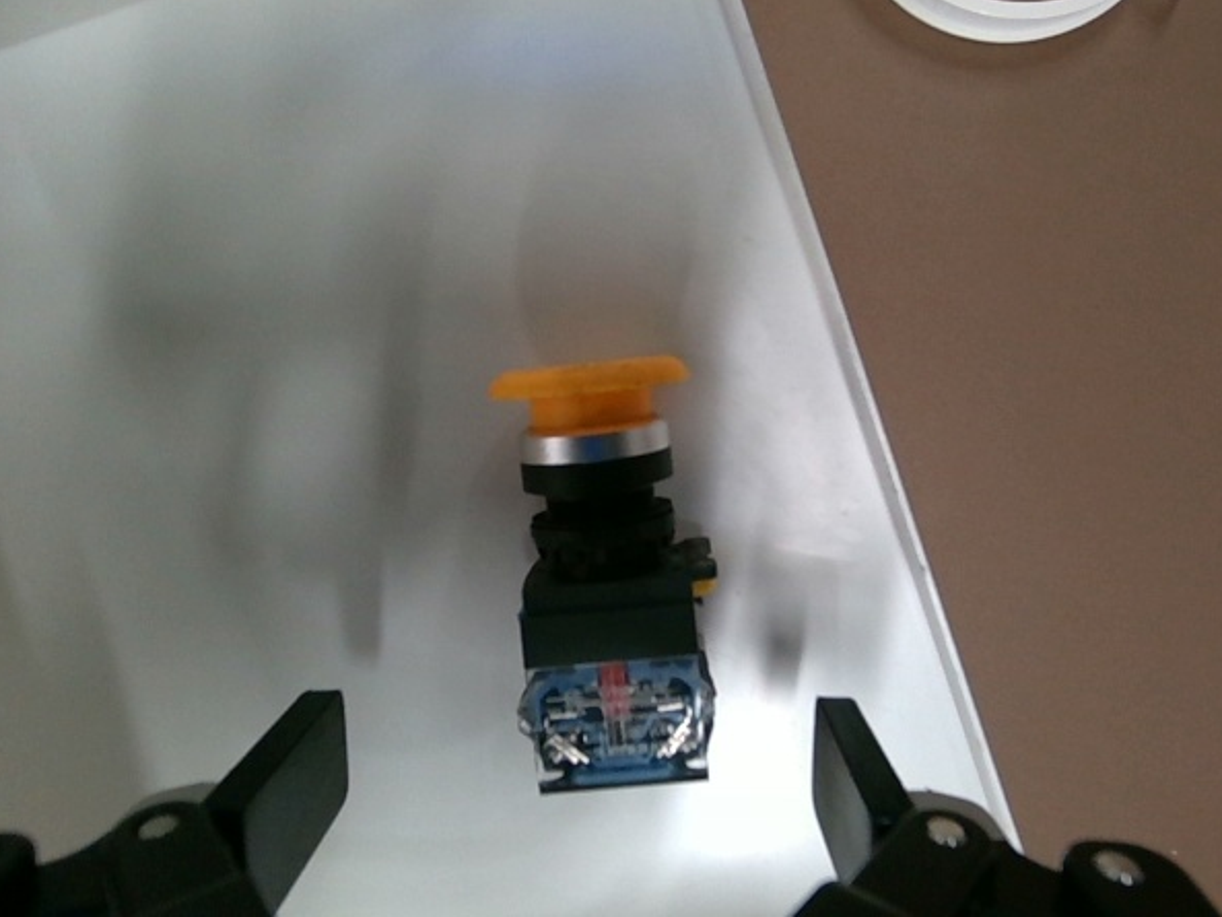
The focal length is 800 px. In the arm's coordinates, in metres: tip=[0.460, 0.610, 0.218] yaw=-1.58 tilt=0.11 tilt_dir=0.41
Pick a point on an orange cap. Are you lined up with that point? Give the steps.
Orange cap: pixel (604, 396)
Spot straight below the gripper: (587, 715)
Offset right in the picture ~ 0.005 m
Offset up in the picture ~ 0.065 m
Picture right, in the arm's axes = (cos(yaw), sin(yaw)) = (cos(-1.58), sin(-1.58)) = (-0.009, -1.000)
Picture up, in the arm's axes = (-sin(yaw), cos(yaw)) = (1.000, -0.009)
Move = offset right * picture right + offset up * picture up = 0.005 * (-0.009, -1.000) + 0.065 * (1.000, -0.009) = (0.065, -0.006) m
Target = tip + move = (0.460, 0.610) + (0.065, -0.006) = (0.525, 0.604) m
Length of the move = sqrt(0.065**2 + (-0.006)**2) = 0.065 m
Lined up (within 0.02 m)? 0.065 >= 0.02, so no
